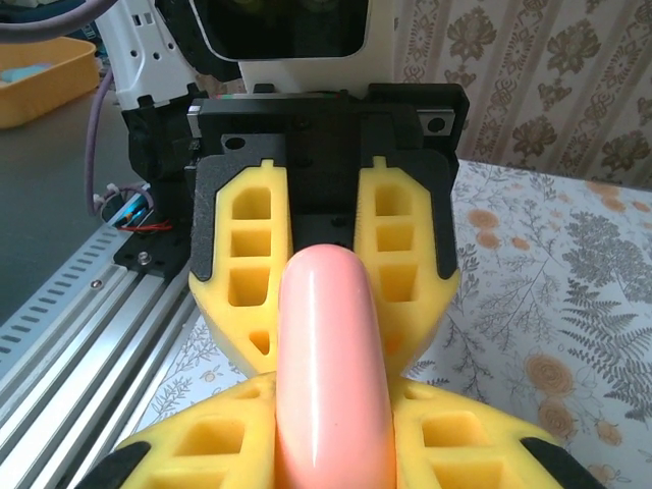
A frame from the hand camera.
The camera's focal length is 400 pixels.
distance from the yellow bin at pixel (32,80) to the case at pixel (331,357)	74 centimeters
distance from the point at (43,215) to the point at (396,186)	50 centimeters
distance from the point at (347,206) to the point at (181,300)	30 centimeters
